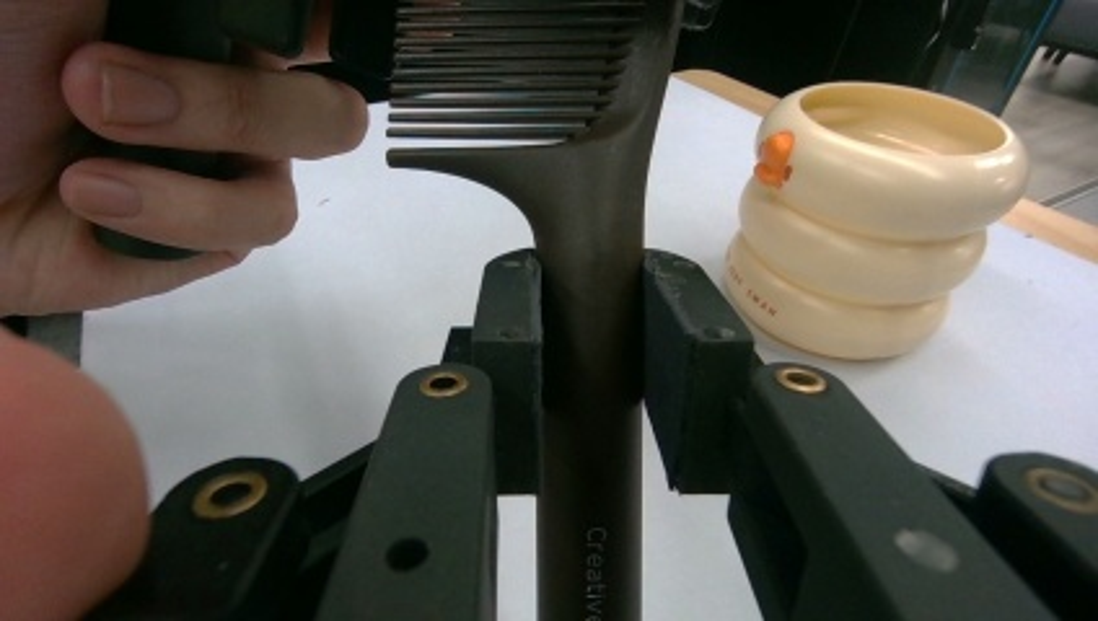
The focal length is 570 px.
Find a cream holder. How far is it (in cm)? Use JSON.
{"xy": [889, 172], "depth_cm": 20.0}
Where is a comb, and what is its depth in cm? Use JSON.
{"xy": [526, 86], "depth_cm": 9.7}
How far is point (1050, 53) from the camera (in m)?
3.231
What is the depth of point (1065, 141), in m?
2.273
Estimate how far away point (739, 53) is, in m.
1.210
